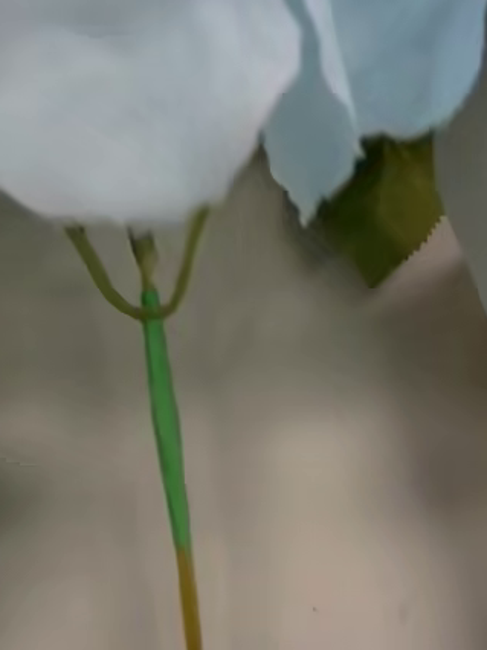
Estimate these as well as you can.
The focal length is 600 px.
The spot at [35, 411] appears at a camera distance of 121 mm.
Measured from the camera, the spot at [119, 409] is 123 mm away.
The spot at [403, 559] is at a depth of 118 mm.
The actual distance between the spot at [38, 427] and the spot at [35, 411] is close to 4 mm.
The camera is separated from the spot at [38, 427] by 120 mm.
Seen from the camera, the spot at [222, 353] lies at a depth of 129 mm.
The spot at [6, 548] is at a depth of 111 mm.
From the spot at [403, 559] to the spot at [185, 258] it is 78 mm.
